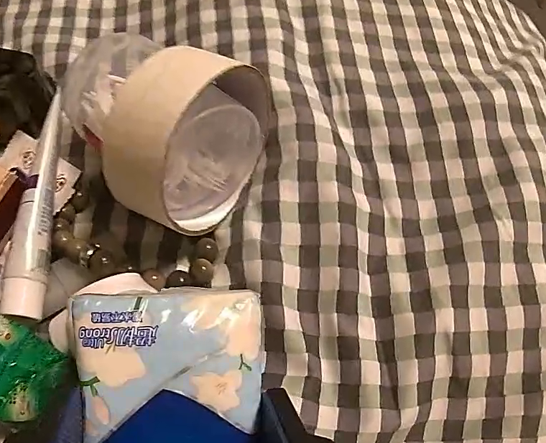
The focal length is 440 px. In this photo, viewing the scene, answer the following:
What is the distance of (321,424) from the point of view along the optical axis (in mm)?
151

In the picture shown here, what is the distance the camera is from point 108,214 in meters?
0.198

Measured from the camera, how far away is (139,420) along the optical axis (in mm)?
95

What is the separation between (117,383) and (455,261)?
14.1 centimetres

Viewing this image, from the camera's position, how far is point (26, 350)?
13.4cm

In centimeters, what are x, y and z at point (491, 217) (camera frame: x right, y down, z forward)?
(9.7, -0.4, 18.0)

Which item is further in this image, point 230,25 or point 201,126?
point 230,25

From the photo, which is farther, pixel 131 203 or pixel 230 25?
pixel 230 25

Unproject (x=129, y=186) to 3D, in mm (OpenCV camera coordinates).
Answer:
(-49, -13, 148)

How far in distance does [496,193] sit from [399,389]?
9.7cm

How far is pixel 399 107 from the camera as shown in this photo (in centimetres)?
21.2

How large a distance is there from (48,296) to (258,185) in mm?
101

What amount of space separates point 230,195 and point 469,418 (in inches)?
5.53

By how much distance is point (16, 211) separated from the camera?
6.84 inches

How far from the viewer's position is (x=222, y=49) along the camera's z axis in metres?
0.220

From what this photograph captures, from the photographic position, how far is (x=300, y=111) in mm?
199

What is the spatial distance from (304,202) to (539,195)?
113 millimetres

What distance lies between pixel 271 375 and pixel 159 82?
0.112m

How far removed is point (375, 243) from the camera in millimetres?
188

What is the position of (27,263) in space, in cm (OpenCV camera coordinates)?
(-9.2, 1.4, 14.9)

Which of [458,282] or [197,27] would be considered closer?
[458,282]
